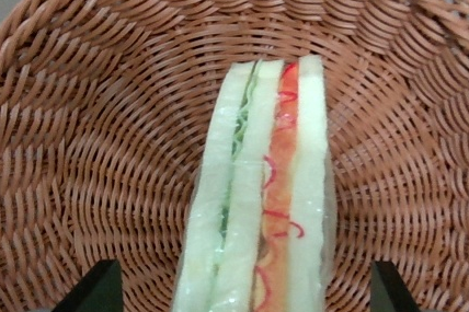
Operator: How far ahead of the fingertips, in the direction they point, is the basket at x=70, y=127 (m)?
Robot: ~0.081m.
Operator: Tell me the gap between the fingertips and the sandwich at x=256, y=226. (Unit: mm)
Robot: ~23mm.
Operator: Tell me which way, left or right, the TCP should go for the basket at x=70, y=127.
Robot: Left.
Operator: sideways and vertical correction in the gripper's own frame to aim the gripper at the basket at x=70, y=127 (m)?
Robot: 0.105m to the left, 0.042m up.
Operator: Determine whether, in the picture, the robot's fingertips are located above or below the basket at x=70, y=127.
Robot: Below.
